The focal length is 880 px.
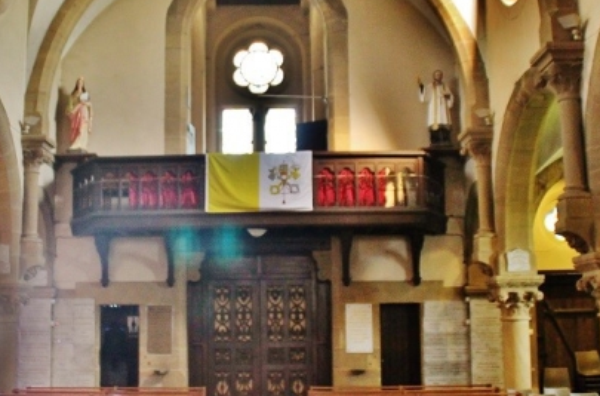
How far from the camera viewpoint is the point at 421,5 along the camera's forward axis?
19.3 metres

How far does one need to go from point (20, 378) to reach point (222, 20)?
11.5 meters

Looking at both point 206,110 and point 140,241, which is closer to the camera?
point 140,241

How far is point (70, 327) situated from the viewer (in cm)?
1811

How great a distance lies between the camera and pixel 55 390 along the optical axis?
1347cm

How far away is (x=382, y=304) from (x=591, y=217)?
26.6 ft

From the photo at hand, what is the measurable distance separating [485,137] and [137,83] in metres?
7.58

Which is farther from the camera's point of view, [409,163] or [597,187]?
[409,163]

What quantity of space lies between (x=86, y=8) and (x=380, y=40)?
6.37 metres

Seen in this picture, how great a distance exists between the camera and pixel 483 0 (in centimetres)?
1679

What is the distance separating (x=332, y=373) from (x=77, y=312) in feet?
17.9

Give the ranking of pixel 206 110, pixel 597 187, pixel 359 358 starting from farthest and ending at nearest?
pixel 206 110 → pixel 359 358 → pixel 597 187

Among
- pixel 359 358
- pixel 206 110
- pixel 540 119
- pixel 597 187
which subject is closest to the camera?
pixel 597 187

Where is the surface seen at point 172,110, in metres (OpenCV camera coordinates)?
(-2.78, -1.91, 19.06)

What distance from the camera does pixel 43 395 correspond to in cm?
1267

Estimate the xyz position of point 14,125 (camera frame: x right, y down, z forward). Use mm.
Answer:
(-5164, -1312, 15597)

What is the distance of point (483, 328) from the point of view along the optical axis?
59.6 feet

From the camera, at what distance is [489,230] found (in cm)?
1613

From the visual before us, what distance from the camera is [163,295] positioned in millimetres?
18239

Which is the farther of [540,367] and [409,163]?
[540,367]

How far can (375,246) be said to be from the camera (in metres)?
18.6

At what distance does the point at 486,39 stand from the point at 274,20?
354 inches

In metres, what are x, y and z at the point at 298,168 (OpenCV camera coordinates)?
(-0.03, -0.56, 16.75)
